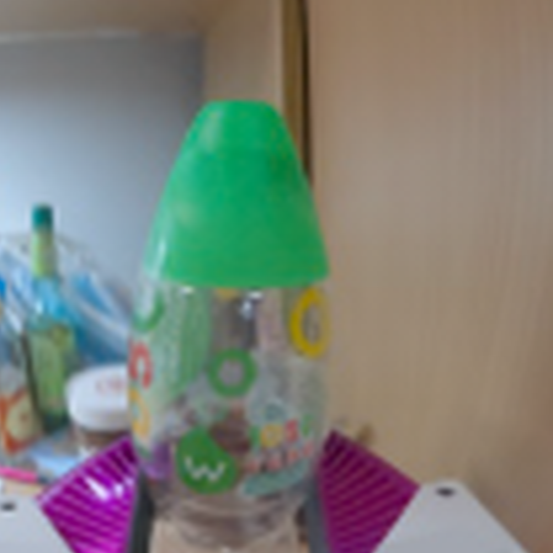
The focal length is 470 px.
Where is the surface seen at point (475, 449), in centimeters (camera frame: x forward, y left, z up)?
(19.8, -9.7, -8.3)

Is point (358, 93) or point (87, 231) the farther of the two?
point (87, 231)

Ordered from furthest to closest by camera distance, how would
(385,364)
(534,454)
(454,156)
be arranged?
1. (385,364)
2. (454,156)
3. (534,454)

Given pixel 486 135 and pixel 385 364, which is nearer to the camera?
pixel 486 135

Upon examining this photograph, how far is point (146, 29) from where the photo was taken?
49.4 centimetres

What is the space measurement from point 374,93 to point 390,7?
0.052 meters

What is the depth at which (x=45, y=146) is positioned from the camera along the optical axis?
603 mm

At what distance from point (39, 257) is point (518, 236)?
1.325 feet

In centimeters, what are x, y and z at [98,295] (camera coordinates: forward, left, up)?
(43.4, 17.4, -2.0)

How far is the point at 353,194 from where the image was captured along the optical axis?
28.9 centimetres

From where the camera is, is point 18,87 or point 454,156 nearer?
point 454,156

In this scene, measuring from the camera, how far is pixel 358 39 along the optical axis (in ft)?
0.849

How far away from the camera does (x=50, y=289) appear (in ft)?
1.390

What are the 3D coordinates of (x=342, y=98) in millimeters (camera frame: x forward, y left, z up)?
(287, -46, 115)

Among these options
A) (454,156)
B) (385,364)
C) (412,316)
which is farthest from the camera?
(385,364)

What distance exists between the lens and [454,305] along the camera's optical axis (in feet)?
0.696

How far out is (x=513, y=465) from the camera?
0.174m

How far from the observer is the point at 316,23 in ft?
0.996

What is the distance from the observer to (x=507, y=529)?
171 millimetres

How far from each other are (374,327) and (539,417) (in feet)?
0.426

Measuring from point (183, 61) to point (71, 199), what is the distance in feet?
0.900

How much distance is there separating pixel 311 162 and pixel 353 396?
0.560ft

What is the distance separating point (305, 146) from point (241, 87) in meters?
0.113
